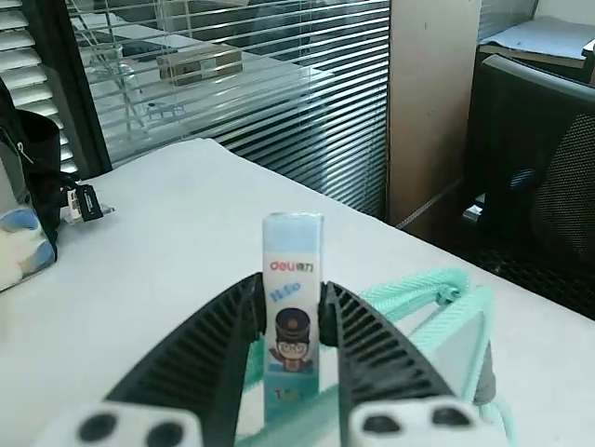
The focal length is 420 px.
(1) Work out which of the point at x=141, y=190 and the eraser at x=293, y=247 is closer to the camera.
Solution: the eraser at x=293, y=247
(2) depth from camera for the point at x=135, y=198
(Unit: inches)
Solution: 21.9 in
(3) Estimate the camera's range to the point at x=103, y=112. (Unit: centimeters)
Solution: 60.8 cm
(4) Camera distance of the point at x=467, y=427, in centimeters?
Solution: 7.5 cm
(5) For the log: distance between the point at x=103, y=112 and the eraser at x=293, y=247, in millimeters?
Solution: 570 mm
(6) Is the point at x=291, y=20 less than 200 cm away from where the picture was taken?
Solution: yes
